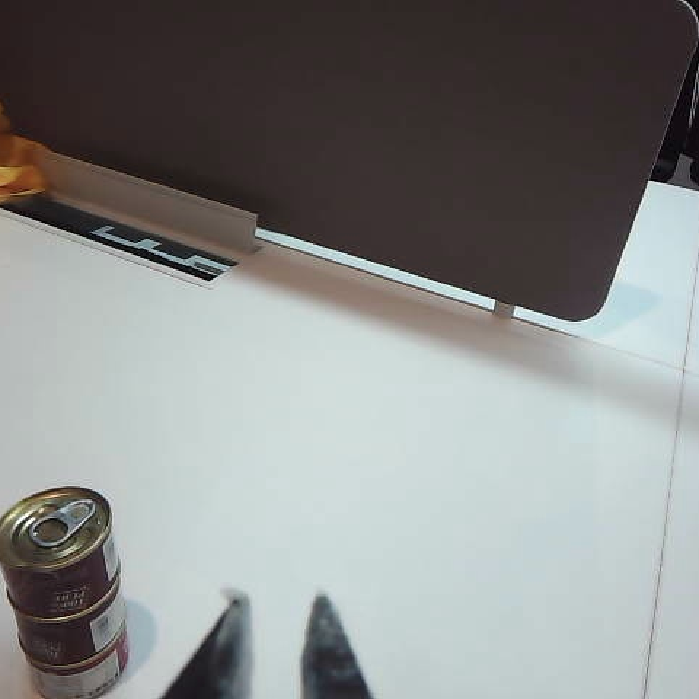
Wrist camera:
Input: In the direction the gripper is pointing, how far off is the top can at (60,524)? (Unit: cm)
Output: 16.6 cm
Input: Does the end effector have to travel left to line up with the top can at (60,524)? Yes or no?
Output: yes
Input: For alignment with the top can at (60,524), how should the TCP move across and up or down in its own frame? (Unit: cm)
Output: 13.3 cm to the left, 16.2 cm down
